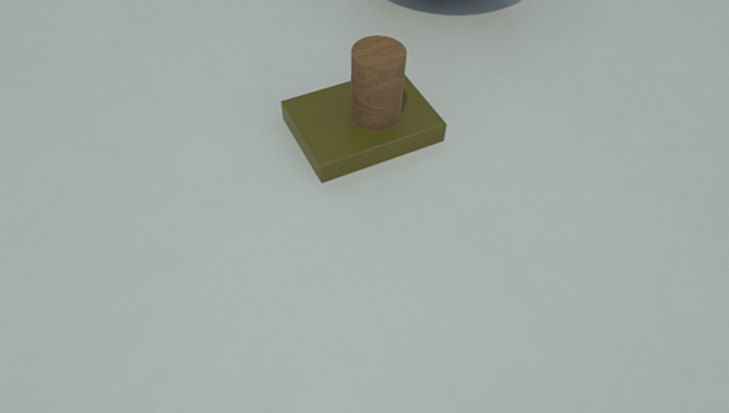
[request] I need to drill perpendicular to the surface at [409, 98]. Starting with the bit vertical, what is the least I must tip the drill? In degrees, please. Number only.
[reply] 0
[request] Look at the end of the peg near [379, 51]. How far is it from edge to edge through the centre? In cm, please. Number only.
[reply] 2.2
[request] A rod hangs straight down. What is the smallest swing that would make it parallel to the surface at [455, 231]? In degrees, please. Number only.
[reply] 90
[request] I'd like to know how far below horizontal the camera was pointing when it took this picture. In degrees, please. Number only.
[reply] 51
